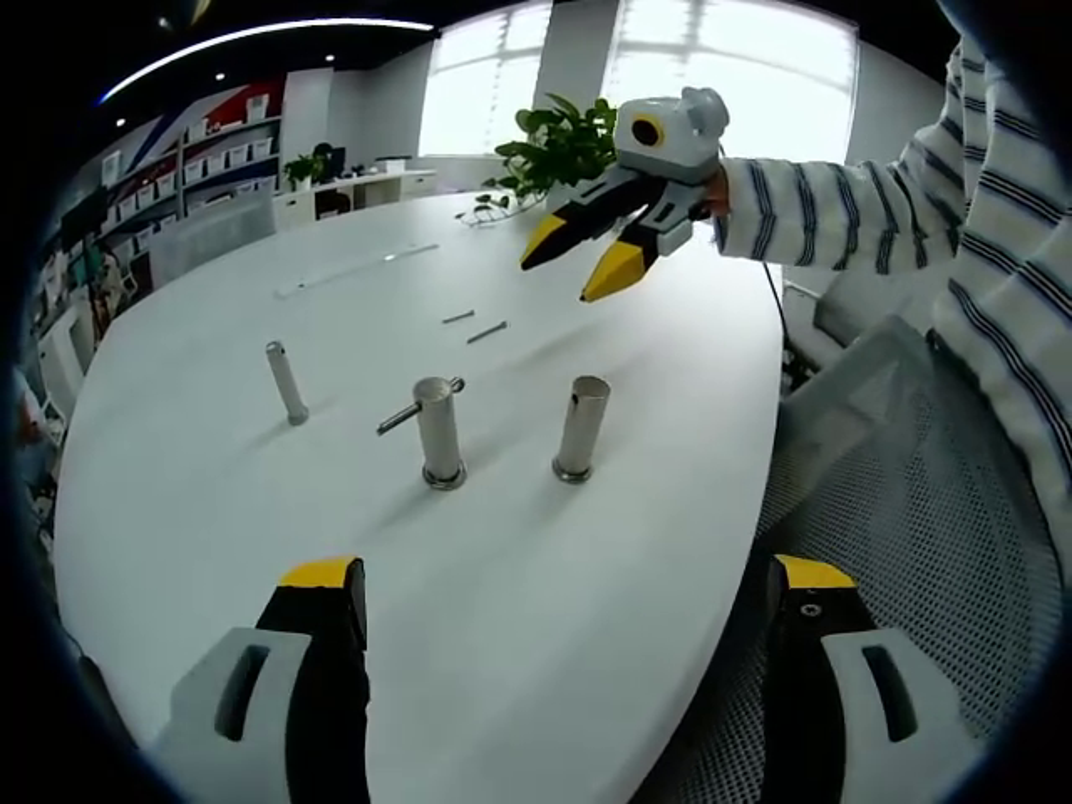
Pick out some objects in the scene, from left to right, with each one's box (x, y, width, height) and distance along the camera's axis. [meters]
metal cylinder: [266, 340, 42, 85]; 0.206 m
white desk: [273, 169, 163, 62]; 1.819 m
green potted plant: [283, 154, 42, 37]; 1.931 m
metal cylinder: [414, 377, 52, 112]; 0.187 m
green potted plant: [456, 94, 160, 129]; 0.662 m
metal cylinder: [553, 375, 58, 109]; 0.174 m

